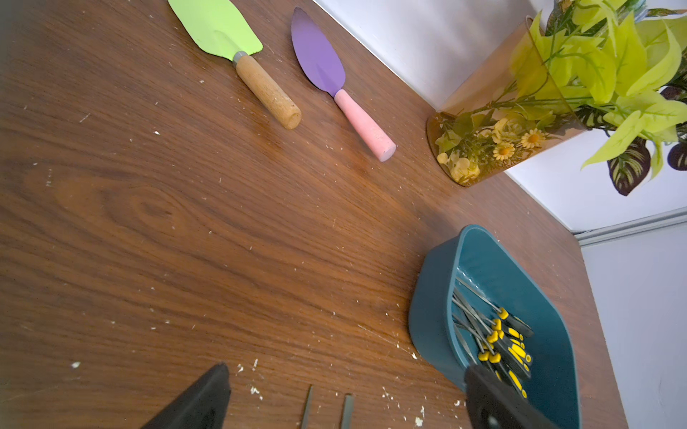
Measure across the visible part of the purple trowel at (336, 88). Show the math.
True size ≈ 20.6 cm
Opposite edges: (292, 19), (383, 161)
Apparent size = √((383 - 292)² + (161 - 19)²) = 169 px
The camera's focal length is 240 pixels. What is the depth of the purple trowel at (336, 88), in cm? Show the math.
Distance from the camera = focal length · true size / apparent size = 240 · 20.6 / 169 = 29.3 cm
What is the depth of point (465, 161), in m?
0.39
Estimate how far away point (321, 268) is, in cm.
24.0
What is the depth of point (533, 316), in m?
0.36
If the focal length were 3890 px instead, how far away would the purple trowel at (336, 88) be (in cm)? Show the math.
Distance from the camera = focal length · true size / apparent size = 3890 · 20.6 / 169 = 474.2 cm
